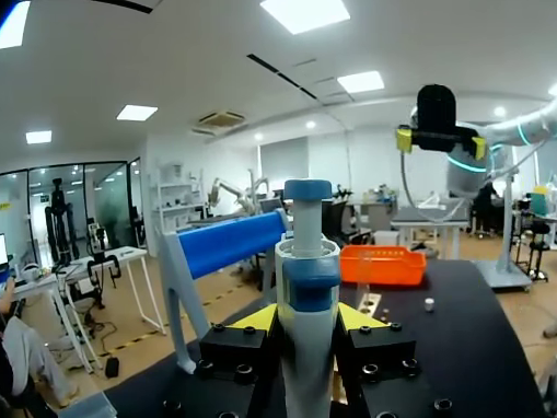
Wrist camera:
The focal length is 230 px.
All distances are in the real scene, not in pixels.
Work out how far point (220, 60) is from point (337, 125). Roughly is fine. Roughly 343 cm.
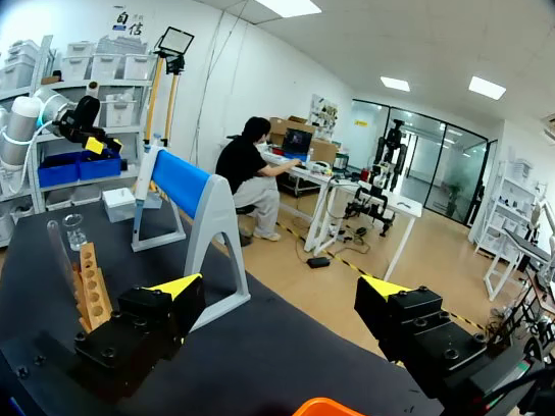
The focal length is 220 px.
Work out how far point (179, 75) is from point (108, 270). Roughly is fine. Roughly 207 cm.
